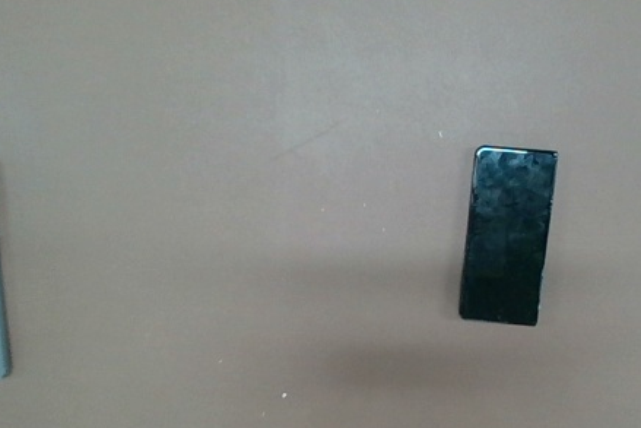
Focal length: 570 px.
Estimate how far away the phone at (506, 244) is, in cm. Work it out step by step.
Actual span ≈ 15.5 cm
Edges: (498, 322), (516, 149)
Span in pixels = √((516 − 498)² + (322 − 149)²) = 174 px
Depth = focal length × actual span ÷ span in pixels = 570 × 15.5 ÷ 174 = 50.8 cm
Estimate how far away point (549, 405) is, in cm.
54.2
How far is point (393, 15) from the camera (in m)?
0.475
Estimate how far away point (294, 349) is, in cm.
53.6
